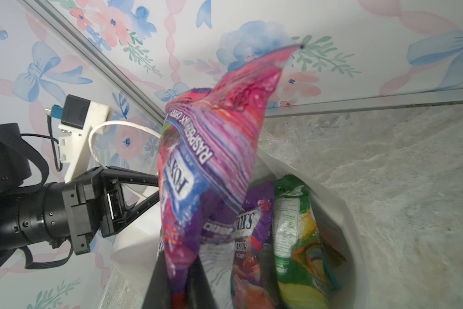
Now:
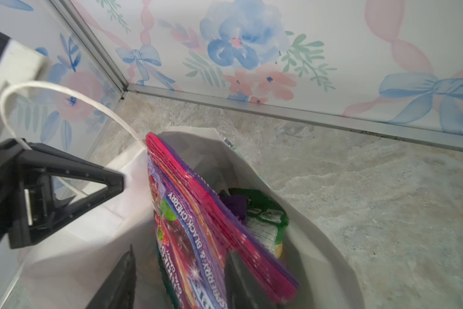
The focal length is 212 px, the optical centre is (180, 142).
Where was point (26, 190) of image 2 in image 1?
[108, 194]
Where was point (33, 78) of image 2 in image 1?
[105, 120]
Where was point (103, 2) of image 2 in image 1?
[139, 60]
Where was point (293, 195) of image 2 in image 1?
[341, 184]
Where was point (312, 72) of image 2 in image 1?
[330, 63]
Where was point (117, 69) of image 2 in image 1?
[158, 109]
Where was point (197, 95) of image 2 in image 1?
hidden
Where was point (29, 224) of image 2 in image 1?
[112, 218]
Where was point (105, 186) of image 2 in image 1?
[158, 189]
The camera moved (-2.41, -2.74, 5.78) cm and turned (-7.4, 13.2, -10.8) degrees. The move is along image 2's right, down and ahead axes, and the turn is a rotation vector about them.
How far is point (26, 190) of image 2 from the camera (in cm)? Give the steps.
Same point in image 1: (108, 194)
Lens distortion: small
Without the rotation = (108, 194) rotated by (7.4, -13.2, 10.8) degrees = (43, 150)
Parallax in y = 150 - 190 = -40 px
Pixels from centre = 150 - 142 = 8 px
Depth = (focal length * move down - pixels from centre * move ahead) / parallax = (212 * (-2.74) - 8 * 5.78) / (-40) = (-580.88 - 46.24) / (-40) = -627.12 / (-40) = 15.7 cm
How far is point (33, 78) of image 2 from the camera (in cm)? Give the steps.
Same point in image 1: (105, 120)
Lens distortion: small
Without the rotation = (105, 120) rotated by (7.4, -13.2, 10.8) degrees = (50, 67)
Parallax in x = 50 - 33 = 17 px
Pixels from centre = 50 - 180 = -130 px
Depth = (focal length * move right - pixels from centre * move ahead) / parallax = (212 * (-2.41) - (-130) * 5.78) / 17 = (-510.92 - (-751.4)) / 17 = 240.48 / 17 = 14.1 cm
